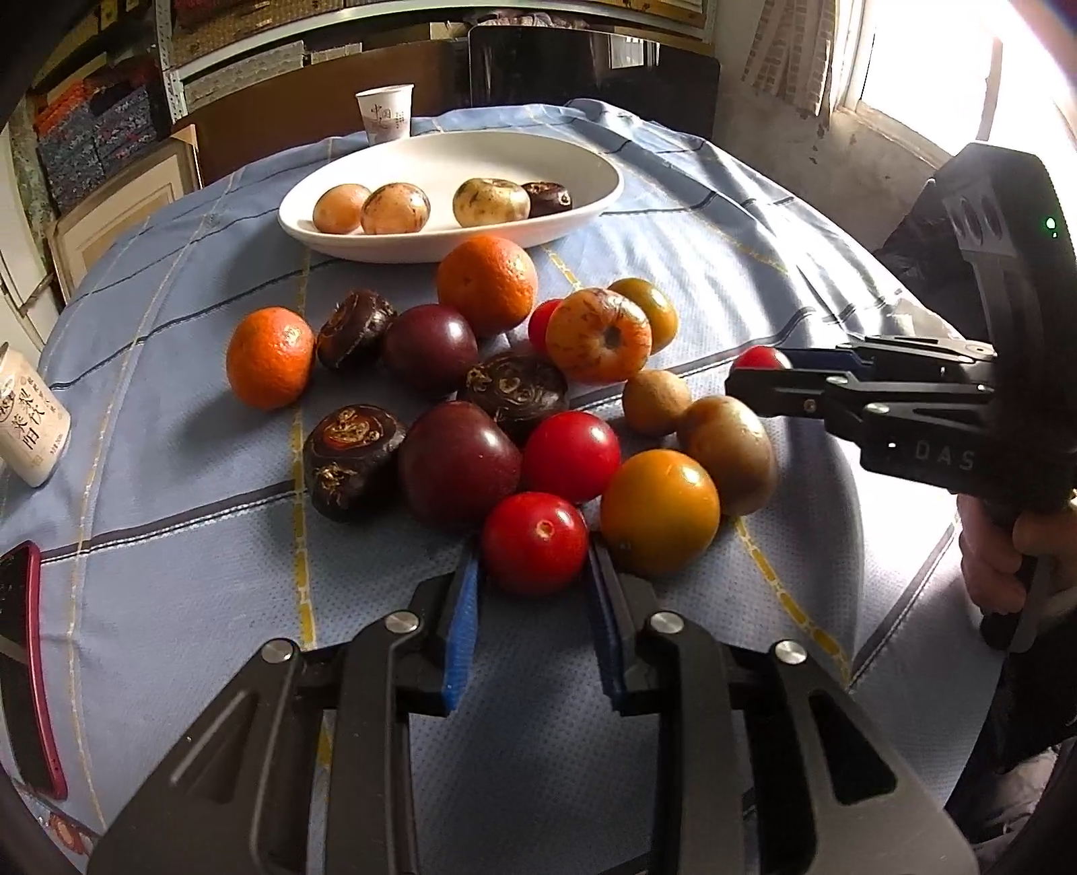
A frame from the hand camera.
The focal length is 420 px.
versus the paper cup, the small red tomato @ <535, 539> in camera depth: closer
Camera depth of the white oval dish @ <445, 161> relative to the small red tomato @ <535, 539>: farther.
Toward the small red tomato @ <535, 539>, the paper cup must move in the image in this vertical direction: down.
